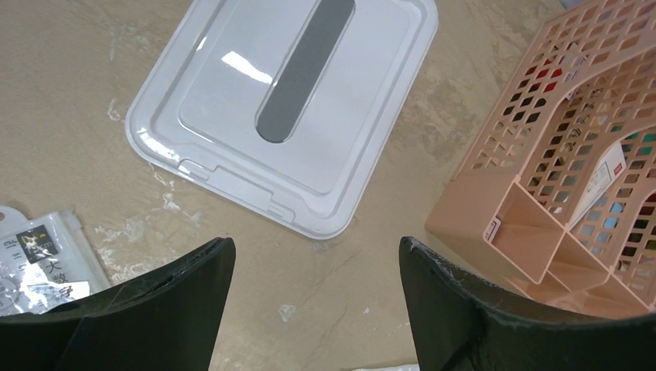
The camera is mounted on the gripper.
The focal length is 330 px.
> What is the fingertip distance to the white lid located at <294, 108>?
189 millimeters
> Is the gripper going to be short of the organizer located at <557, 178> even after moving 400 millimeters in the direction it points?
no
> what's the side-to-side gap from the fingers to the organizer located at <557, 178>
right: 266 millimeters
